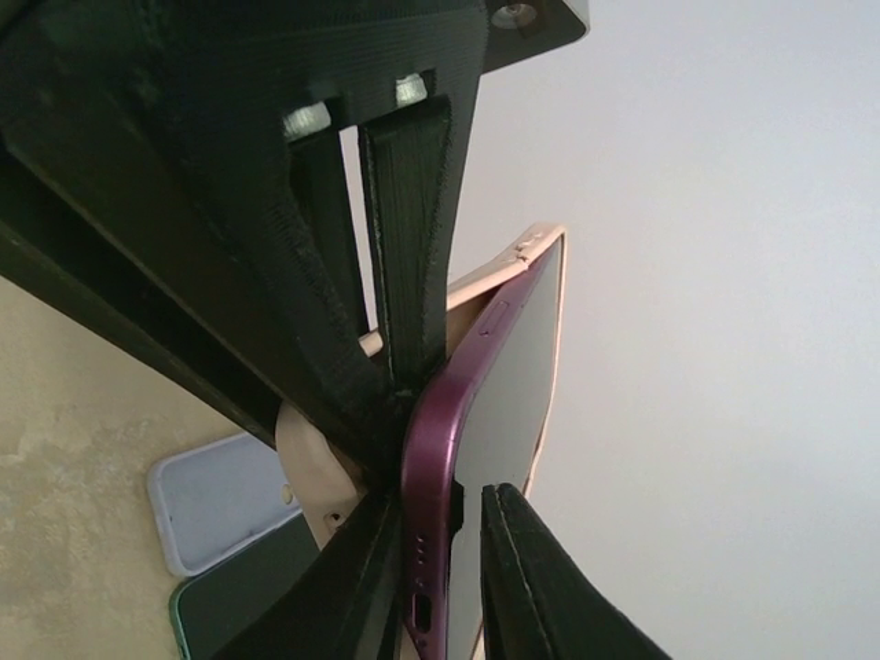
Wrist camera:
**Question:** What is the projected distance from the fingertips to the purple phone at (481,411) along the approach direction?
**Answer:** Roughly 8 millimeters.

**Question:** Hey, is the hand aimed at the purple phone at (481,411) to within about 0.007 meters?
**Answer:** No

